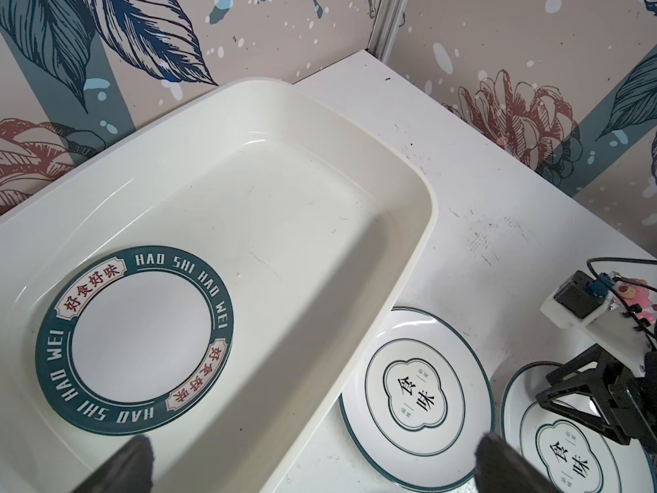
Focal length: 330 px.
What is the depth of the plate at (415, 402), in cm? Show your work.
Physical size ≈ 17.4 cm
Edge pixels: (383, 475), (461, 337)
Size in pixels = √((461 - 383)² + (475 - 337)²) = 159 px
Distance = focal length × physical size / size in pixels = 330 × 17.4 / 159 = 36.1 cm
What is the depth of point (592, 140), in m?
0.592
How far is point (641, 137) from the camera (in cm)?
54.4
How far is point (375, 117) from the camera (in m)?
0.617
